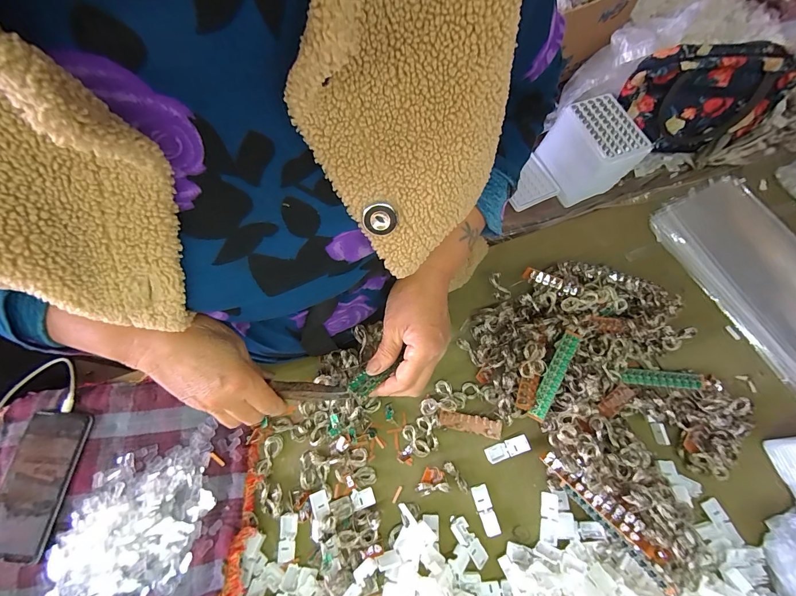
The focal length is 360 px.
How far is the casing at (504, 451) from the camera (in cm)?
46.1
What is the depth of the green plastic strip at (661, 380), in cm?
49.2
